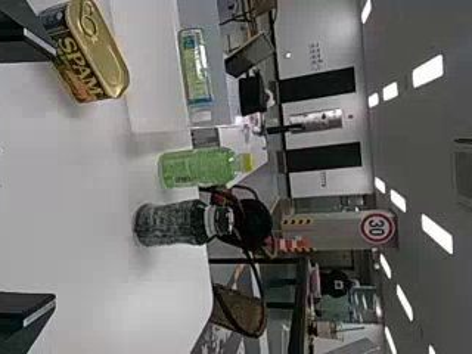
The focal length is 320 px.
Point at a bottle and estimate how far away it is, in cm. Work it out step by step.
Pixel: (199, 167)
Endpoints: (159, 169), (252, 165)
Size in the image = sqrt((252 - 159)^2 + (169 - 165)^2) = 93 px
True size: about 15.3 cm
Distance = focal length * true size / size in the image = 320 * 15.3 / 93 = 52.6 cm
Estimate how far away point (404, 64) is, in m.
5.467
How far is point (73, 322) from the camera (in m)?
0.324
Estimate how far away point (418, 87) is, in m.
4.939
